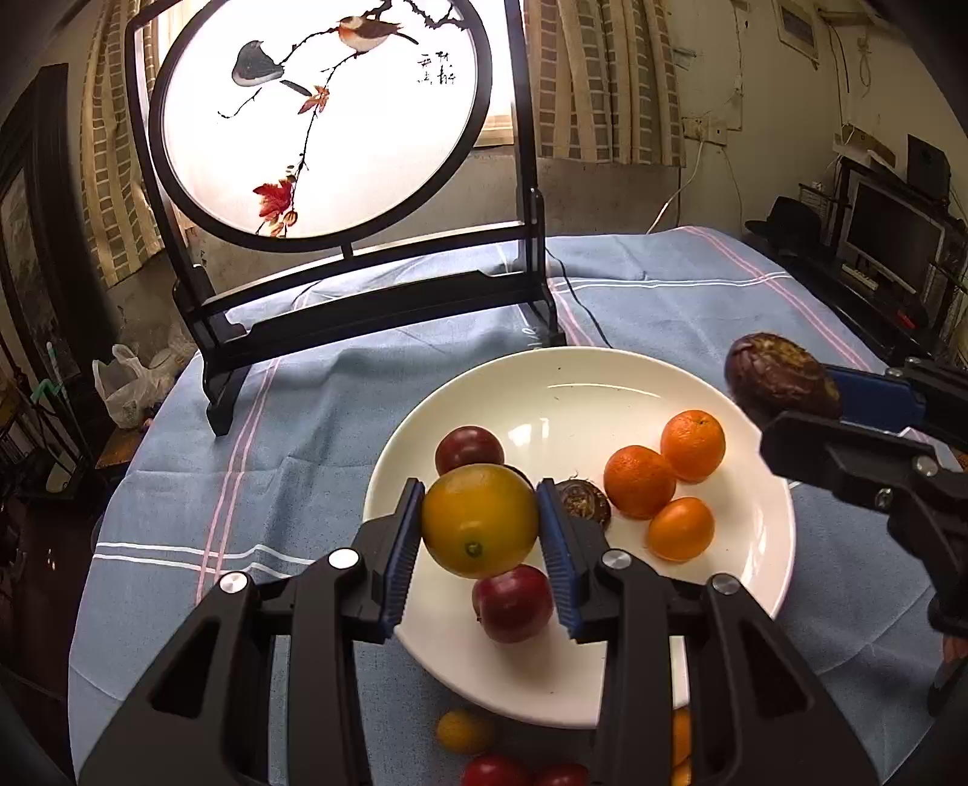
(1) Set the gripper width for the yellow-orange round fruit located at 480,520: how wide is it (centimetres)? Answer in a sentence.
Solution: A gripper closing on the yellow-orange round fruit located at 480,520 needs an opening of about 3.4 centimetres.
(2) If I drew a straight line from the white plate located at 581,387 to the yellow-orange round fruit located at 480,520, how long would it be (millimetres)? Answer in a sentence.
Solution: Taking depth into account, the white plate located at 581,387 and the yellow-orange round fruit located at 480,520 are 207 millimetres apart.
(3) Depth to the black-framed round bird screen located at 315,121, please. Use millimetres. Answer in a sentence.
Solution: The black-framed round bird screen located at 315,121 appears at a camera distance of 218 millimetres.
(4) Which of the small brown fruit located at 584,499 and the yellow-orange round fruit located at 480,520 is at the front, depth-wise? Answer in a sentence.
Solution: Between the small brown fruit located at 584,499 and the yellow-orange round fruit located at 480,520, the one closer to the camera is the yellow-orange round fruit.
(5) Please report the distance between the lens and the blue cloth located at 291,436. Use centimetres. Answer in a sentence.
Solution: The camera sees the blue cloth located at 291,436 at a depth of 28.5 centimetres.
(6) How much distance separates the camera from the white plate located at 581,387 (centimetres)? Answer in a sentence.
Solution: From the lens, the white plate located at 581,387 is about 28.2 centimetres away.
